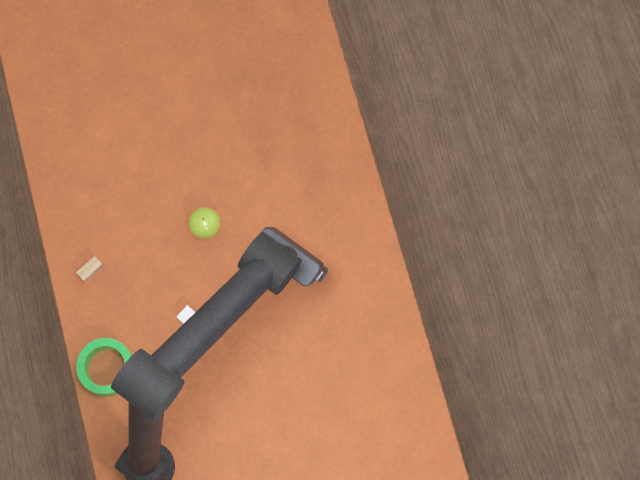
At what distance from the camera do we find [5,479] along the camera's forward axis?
299.5 centimetres

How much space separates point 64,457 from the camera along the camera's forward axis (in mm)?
3010

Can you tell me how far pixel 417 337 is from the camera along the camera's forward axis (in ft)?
7.696

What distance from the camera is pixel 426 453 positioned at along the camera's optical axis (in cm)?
229.4

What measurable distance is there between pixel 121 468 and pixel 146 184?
579 mm

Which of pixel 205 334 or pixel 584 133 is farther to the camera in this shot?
pixel 584 133

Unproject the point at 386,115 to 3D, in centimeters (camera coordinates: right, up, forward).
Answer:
(17.9, 33.5, 323.6)

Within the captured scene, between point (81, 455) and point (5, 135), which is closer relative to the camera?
point (81, 455)

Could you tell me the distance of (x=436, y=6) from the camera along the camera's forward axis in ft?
10.867

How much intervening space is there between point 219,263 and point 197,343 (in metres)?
0.614

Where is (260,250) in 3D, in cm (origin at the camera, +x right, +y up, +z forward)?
(-9.4, -1.7, 190.8)

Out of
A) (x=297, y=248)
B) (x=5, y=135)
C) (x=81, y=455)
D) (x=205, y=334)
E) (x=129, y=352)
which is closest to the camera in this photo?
(x=205, y=334)

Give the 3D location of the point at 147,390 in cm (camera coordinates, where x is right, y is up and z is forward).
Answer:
(-24.2, -21.1, 168.9)

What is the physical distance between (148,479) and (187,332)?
1.580 ft

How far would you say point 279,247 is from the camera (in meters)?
1.922

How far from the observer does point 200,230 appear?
233.7cm

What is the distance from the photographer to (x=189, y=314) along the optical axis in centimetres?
231.6

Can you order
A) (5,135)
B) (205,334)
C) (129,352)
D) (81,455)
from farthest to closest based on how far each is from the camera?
(5,135)
(81,455)
(129,352)
(205,334)

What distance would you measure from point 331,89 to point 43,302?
3.548 feet

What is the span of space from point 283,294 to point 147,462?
18.45 inches

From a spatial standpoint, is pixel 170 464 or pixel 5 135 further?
pixel 5 135

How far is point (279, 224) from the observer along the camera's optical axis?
239.4 centimetres

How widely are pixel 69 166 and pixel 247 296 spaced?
722 millimetres
